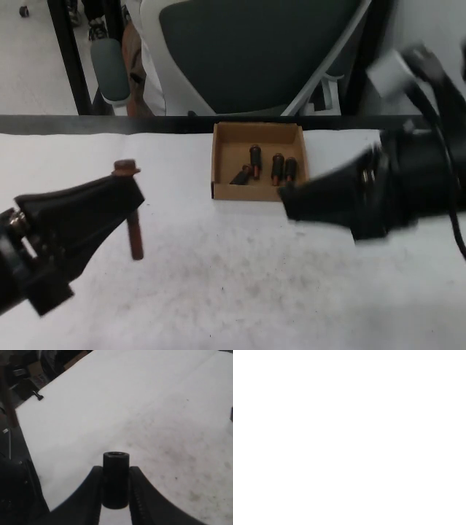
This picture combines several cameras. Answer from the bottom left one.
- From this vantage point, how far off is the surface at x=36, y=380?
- The camera depth at the surface at x=36, y=380 is 185.2 cm.
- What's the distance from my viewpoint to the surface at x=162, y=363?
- The distance from the camera to the surface at x=162, y=363 is 54.1 cm.
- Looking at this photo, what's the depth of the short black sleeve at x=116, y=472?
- The distance between the camera and the short black sleeve at x=116, y=472 comes out to 10.7 cm.
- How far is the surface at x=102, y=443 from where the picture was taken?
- The camera sees the surface at x=102, y=443 at a depth of 45.6 cm.
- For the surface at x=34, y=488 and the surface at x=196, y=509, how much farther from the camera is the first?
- The distance from the camera to the surface at x=34, y=488 minus the distance to the surface at x=196, y=509 comes out to 14.2 cm.
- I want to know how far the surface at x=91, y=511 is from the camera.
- In this image, the depth of the surface at x=91, y=511 is roughly 6.8 cm.
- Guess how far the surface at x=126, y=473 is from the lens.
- The image puts the surface at x=126, y=473 at a depth of 11.0 cm.
